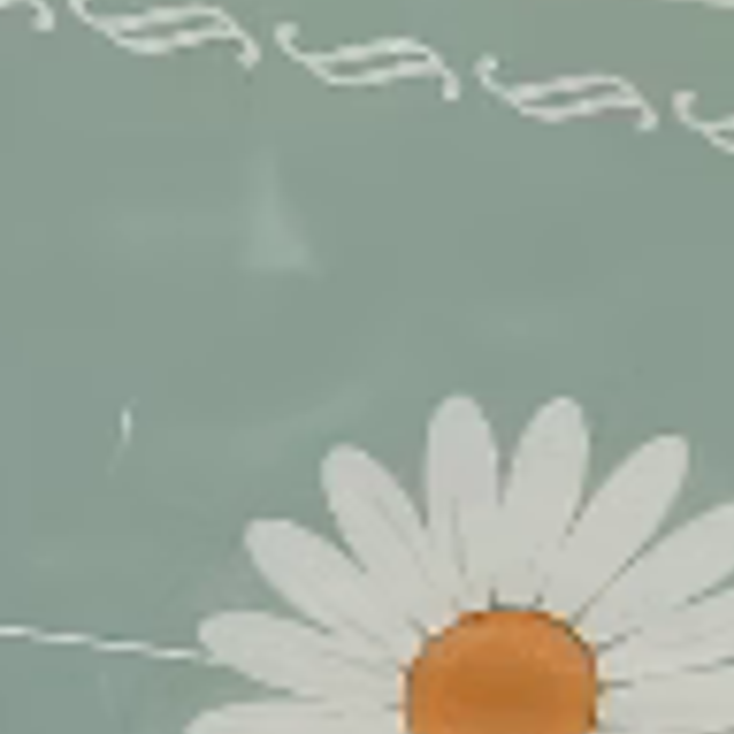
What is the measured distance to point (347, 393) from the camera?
1.053ft

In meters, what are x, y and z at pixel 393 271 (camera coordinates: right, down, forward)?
(0.005, -0.017, 0.316)

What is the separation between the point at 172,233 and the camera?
30.8cm

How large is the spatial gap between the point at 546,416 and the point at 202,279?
0.069 metres

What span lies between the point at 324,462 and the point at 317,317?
0.028 meters

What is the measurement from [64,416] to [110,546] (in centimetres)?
2.7

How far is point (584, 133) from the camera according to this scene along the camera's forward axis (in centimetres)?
31.3

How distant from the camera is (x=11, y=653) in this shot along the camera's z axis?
326mm

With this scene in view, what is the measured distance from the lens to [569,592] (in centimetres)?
33.8

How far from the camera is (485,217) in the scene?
315 mm

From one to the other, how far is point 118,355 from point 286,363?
30 millimetres

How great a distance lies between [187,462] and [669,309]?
0.299 ft

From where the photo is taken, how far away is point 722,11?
0.311 meters

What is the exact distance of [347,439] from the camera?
0.323 m

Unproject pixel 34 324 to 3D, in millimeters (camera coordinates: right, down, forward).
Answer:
(-59, -8, 309)

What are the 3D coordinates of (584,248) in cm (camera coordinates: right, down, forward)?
(3.8, -2.1, 31.9)

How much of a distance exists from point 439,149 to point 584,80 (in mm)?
27

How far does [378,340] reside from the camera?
0.319 m
